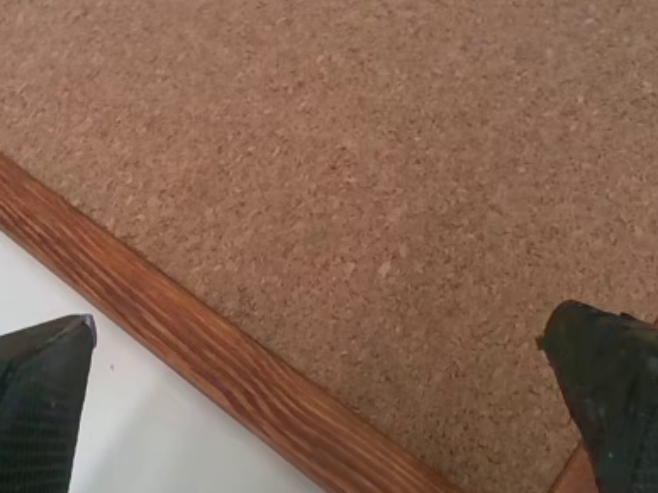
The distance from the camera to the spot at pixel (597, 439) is 9 cm.
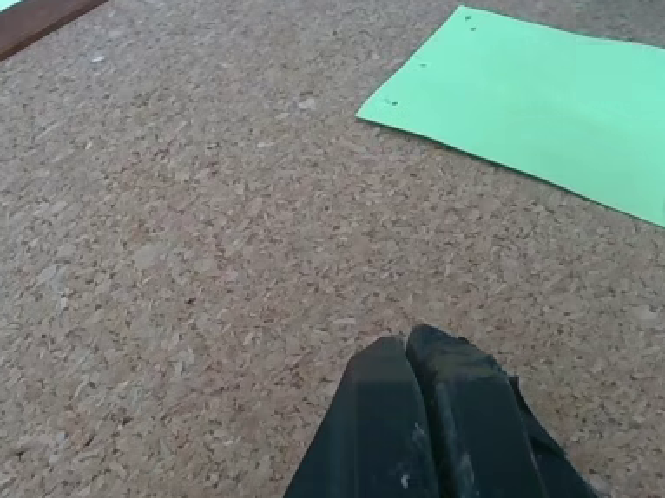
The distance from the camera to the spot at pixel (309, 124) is 15 cm.
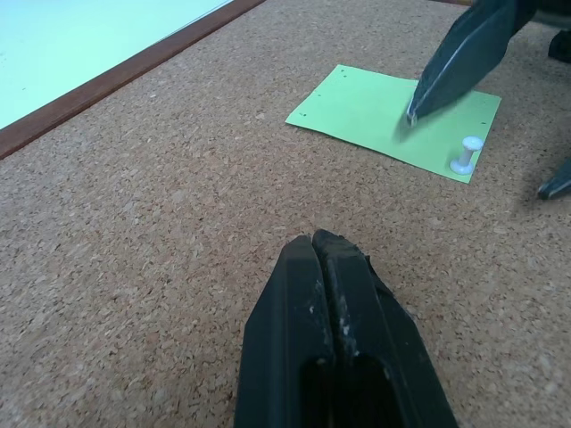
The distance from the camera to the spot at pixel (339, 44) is 19 cm.
